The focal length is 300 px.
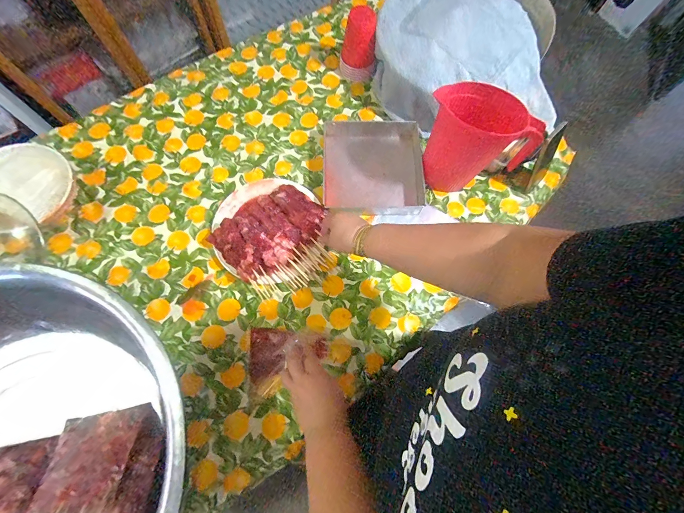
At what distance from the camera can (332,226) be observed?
0.555 meters

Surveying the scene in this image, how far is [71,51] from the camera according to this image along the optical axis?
2.968 ft

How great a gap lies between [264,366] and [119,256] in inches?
15.76

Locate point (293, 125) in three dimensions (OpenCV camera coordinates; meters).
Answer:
(-0.127, -0.341, 0.779)

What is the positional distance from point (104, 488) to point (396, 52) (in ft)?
3.206

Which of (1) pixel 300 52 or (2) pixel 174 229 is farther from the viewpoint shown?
(1) pixel 300 52

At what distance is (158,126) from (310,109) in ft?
1.261

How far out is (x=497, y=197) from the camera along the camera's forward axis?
0.744 metres

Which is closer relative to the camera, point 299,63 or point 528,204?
point 528,204

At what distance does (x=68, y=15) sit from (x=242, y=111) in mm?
607

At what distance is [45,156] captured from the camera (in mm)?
651

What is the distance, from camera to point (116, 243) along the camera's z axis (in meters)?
0.659

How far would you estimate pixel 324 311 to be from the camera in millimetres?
642

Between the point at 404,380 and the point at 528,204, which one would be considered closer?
the point at 404,380

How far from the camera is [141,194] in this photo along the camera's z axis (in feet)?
2.286

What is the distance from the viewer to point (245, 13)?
105.3 cm

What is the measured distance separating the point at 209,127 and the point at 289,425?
0.717 metres

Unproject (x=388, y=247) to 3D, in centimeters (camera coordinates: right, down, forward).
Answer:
(7.4, -1.5, 47.4)

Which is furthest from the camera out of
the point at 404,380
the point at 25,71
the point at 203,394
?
the point at 25,71

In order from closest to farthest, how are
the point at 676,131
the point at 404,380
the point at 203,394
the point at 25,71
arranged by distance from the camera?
the point at 404,380
the point at 203,394
the point at 676,131
the point at 25,71

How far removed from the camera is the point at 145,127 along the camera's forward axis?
74.9 centimetres

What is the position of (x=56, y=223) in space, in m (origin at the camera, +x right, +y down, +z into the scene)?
(-0.620, -0.072, 0.651)

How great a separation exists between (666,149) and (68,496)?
135.4 centimetres
